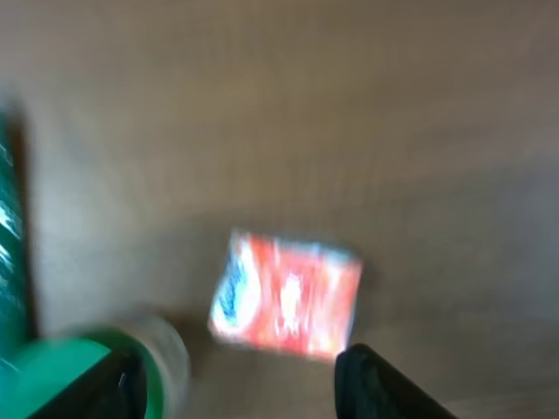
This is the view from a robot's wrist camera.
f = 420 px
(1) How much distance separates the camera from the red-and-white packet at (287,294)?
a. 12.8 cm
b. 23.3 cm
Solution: b
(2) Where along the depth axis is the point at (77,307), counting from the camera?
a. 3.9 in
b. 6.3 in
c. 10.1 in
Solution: c
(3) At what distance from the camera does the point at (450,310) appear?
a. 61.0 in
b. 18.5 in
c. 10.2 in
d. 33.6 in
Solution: c
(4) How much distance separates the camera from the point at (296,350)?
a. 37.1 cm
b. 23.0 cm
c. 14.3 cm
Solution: b
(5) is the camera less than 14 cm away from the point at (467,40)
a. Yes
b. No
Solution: b
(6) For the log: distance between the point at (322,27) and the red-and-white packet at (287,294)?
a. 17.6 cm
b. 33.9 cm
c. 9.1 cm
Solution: a
